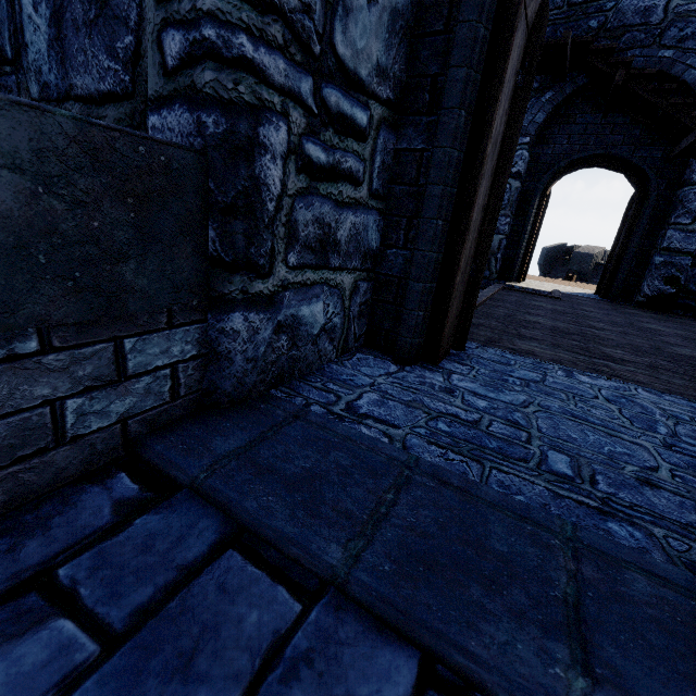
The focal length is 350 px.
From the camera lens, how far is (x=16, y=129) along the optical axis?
2.58ft

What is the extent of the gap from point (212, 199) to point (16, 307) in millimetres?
672

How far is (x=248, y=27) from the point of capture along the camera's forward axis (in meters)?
1.12

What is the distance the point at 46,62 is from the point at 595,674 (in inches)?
129

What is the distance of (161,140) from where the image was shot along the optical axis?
1068 millimetres

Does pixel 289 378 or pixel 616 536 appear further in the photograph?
pixel 289 378

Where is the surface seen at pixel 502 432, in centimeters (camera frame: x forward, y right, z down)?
(167, 74, 40)

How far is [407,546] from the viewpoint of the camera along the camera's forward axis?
98 centimetres

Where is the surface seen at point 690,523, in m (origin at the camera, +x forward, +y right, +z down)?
(1.23, 1.21, 0.62)

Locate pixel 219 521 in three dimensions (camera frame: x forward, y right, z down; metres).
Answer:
(1.03, -0.38, 0.51)

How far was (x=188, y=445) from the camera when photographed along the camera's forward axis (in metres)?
1.27

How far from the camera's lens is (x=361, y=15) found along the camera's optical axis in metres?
1.54

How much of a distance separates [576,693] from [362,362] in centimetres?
172

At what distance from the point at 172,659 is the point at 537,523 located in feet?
3.49

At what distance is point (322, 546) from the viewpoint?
947 millimetres

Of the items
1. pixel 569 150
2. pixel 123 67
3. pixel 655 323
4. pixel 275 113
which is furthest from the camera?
pixel 569 150

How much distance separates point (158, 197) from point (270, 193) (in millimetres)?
416

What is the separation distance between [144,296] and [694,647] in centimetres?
176

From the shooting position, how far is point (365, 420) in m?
1.60

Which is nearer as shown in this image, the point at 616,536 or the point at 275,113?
the point at 616,536

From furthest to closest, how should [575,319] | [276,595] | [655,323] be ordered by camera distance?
[655,323], [575,319], [276,595]

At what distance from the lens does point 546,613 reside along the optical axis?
33.5 inches

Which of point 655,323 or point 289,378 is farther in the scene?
point 655,323
